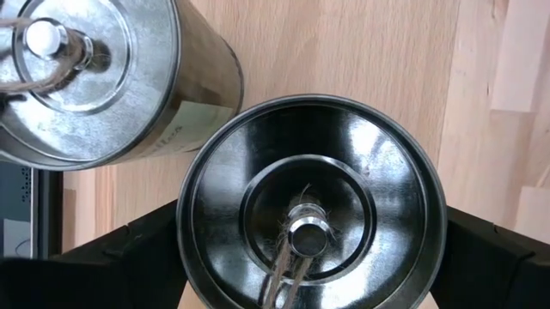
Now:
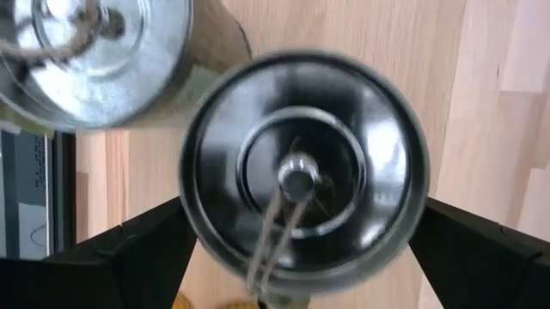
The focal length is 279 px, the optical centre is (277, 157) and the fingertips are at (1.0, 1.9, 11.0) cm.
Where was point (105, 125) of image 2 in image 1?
[88, 162]
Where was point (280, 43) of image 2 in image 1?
[273, 66]
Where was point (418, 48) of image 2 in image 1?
[411, 72]
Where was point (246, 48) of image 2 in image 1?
[238, 73]
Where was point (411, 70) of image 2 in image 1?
[403, 94]
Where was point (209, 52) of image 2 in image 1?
[198, 86]
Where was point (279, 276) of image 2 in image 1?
out of view
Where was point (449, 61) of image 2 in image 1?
[441, 85]
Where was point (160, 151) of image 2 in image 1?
[149, 175]
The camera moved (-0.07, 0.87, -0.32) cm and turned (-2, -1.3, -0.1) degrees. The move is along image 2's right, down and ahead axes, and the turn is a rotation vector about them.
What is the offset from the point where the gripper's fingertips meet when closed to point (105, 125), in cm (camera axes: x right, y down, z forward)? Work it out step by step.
Match in image 1: (88, 162)
Lens distortion: small
Without the rotation = (88, 162) rotated by (2, 1.3, 0.1) degrees = (97, 152)
Shift in y = 152 - 125 = 27 px
Pixels from centre = 152 - 157 = -5 px
Depth = (focal length · move down - pixels from centre · move ahead) / shift = (279 · 0.87 - (-5) · (-0.32)) / 27 = (242.73 - 1.6) / 27 = 241.13 / 27 = 8.9 cm
Right of the camera = (x - centre x) · depth / focal length = (105 - 277) · 8.9 / 279 = -5.5 cm
Down from the camera = (y - centre y) · depth / focal length = (125 - 157) · 8.9 / 279 = -1.0 cm
Offset = (right, down, depth) - fingertips = (-5.5, -1.0, 8.9) - (1.0, 1.9, 11.0) = (-6.5, -2.9, -2.1) cm
Is that point where the fingertips would close? no
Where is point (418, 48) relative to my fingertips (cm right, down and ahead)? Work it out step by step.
Match in image 1: (411, 72)
Lens distortion: small, but the parallax is too slight for a reliable depth
Depth by eye ≈ 15.8 cm
Right of the camera = (x - centre x) · depth / focal length = (418 - 277) · 15.8 / 279 = 8.0 cm
Down from the camera = (y - centre y) · depth / focal length = (48 - 157) · 15.8 / 279 = -6.2 cm
Offset = (right, down, depth) - fingertips = (8.0, -6.2, 15.8) - (1.0, 1.9, 11.0) = (7.0, -8.1, 4.8) cm
Is that point where the fingertips would close? no
